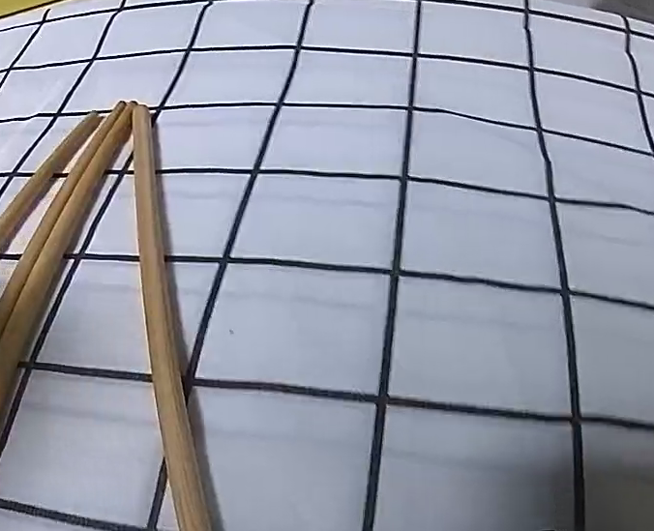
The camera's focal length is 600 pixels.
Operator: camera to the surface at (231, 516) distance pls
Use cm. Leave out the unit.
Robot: 11.8
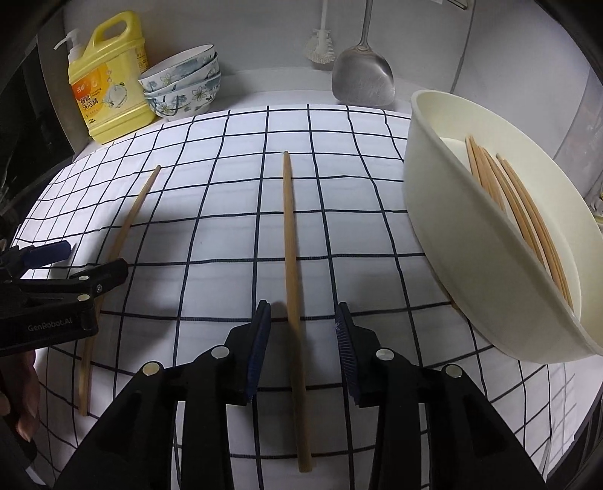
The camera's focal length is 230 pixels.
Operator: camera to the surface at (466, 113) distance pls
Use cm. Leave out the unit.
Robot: 18.3
